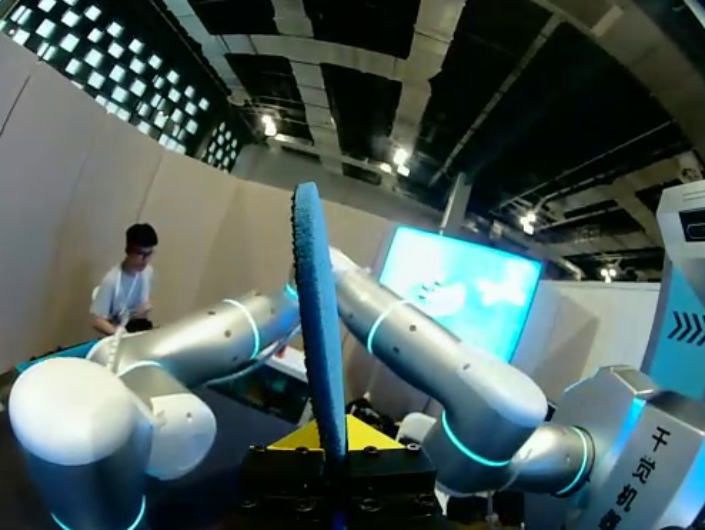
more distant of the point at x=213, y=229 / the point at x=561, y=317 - the point at x=213, y=229
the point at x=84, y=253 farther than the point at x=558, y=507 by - 129 centimeters
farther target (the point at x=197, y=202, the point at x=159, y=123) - the point at x=159, y=123
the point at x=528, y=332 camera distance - 212 centimeters
